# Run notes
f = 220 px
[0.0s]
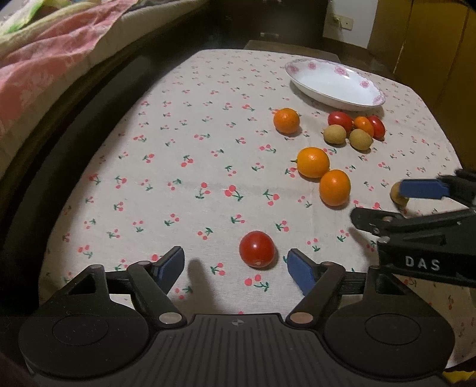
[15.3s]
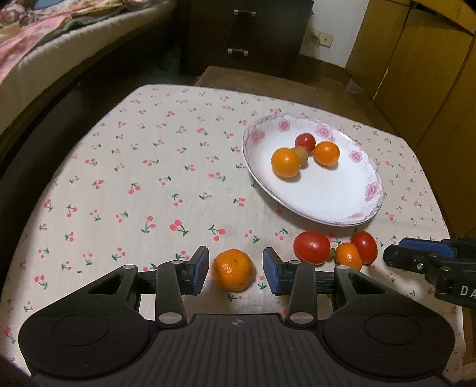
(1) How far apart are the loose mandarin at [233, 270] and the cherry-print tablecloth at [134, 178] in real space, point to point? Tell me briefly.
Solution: About 15.4 cm, straight-line.
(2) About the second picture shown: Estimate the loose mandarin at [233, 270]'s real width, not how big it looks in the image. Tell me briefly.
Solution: Around 3.4 cm across.
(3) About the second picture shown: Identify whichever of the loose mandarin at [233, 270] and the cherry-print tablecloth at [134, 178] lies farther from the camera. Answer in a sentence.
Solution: It would be the cherry-print tablecloth.
